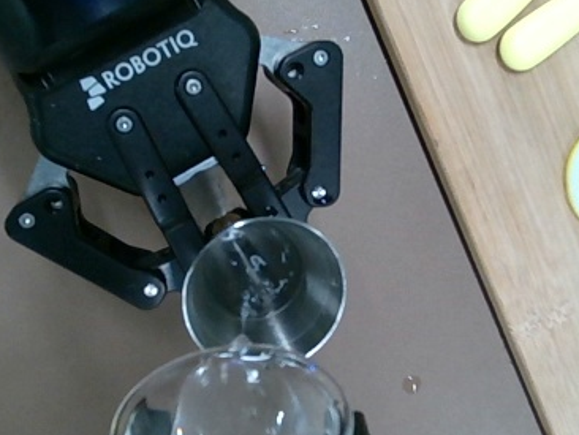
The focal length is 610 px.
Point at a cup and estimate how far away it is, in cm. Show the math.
Pixel: (264, 287)
Edge pixels: (185, 278), (346, 290)
Size in pixels = √((346 − 185)² + (290 − 278)²) = 161 px
Real size ≈ 4.7 cm
Distance from the camera = focal length × real size / size in pixels = 610 × 4.7 / 161 = 17.8 cm
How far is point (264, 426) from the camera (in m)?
0.150
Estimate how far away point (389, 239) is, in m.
0.326
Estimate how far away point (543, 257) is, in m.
0.315
